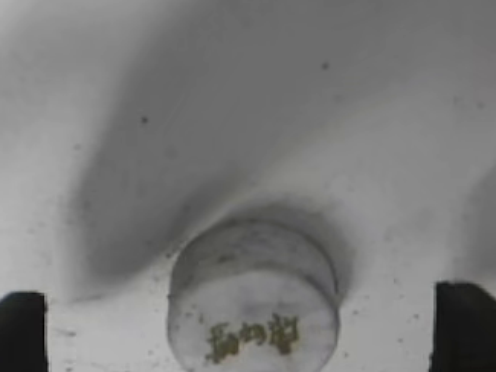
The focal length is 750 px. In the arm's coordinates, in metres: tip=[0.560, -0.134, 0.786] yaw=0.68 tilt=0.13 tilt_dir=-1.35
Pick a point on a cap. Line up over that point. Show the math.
Cap: at (252, 307)
Spot straight below the gripper: (243, 343)
Offset right in the image: about 0.001 m
Offset up in the image: about 0.007 m
Image right, in the arm's axes = (cos(yaw), sin(yaw)) = (cos(0.68), sin(0.68)) = (0.778, 0.629)
Image up, in the arm's axes = (-sin(yaw), cos(yaw)) = (-0.629, 0.778)
Move = offset right * image right + offset up * image up = 0.001 * (0.778, 0.629) + 0.007 * (-0.629, 0.778) = (-0.004, 0.006) m
Goal = tip + move = (0.560, -0.134) + (-0.004, 0.006) = (0.556, -0.128) m
Length of the move = sqrt((-0.004)^2 + 0.006^2) = 0.007 m
Already lined up (within 0.02 m)? 0.007 < 0.02, so yes
